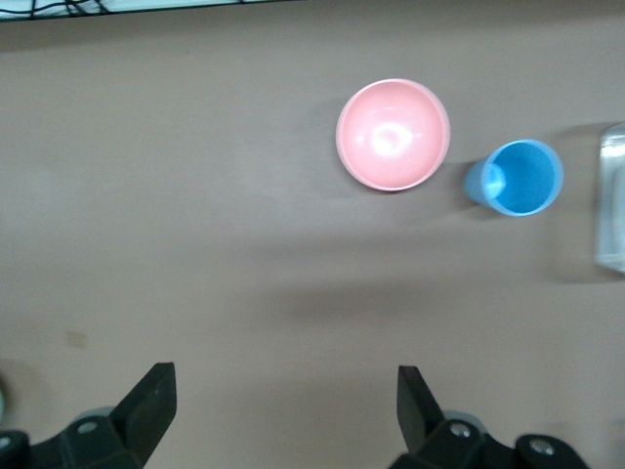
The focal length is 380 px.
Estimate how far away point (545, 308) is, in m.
0.535
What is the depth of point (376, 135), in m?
0.507
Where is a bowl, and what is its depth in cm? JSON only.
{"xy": [394, 124], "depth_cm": 50.3}
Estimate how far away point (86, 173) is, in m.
0.539
